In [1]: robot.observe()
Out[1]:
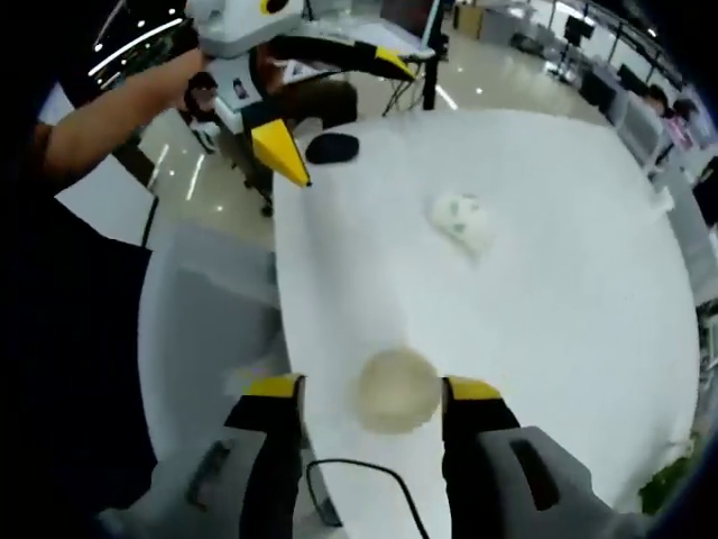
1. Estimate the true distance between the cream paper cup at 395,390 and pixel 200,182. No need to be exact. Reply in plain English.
About 211 cm, straight-line.
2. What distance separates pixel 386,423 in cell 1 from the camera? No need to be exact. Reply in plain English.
That's 16 cm.
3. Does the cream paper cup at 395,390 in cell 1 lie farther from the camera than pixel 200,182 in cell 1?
no
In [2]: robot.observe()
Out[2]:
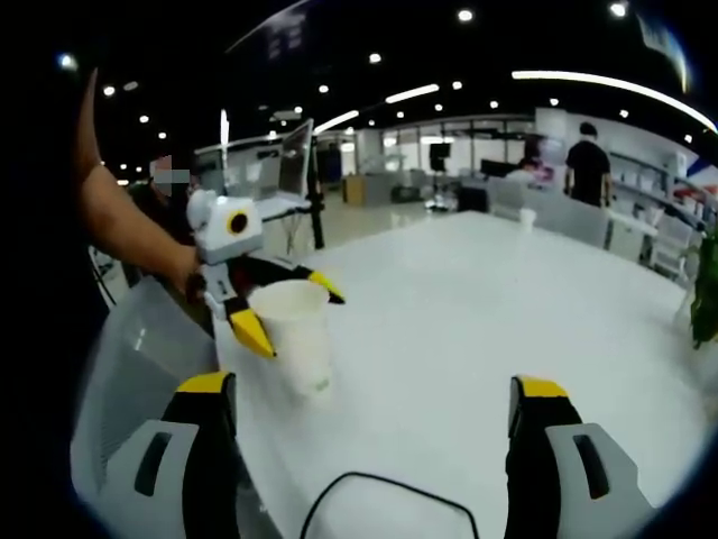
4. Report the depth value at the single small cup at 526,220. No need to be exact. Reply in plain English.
Depth: 81 cm.
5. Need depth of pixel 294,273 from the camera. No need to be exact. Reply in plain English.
Depth: 27 cm.
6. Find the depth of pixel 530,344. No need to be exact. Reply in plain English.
It's roughly 30 cm from the lens.
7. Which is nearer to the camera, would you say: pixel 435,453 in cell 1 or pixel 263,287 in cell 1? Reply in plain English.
Pretty sure it's pixel 435,453 in cell 1.
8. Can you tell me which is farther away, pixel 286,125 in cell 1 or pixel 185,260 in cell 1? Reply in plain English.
That would be pixel 185,260 in cell 1.
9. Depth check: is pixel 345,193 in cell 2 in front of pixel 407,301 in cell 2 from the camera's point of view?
no
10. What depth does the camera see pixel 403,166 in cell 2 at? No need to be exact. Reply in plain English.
I'd estimate 563 cm.
